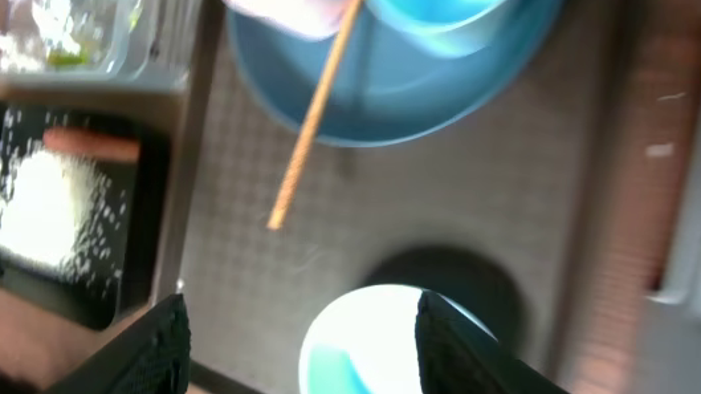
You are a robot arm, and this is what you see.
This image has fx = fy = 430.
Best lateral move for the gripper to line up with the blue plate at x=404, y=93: right.
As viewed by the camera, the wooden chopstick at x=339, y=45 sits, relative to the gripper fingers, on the right.
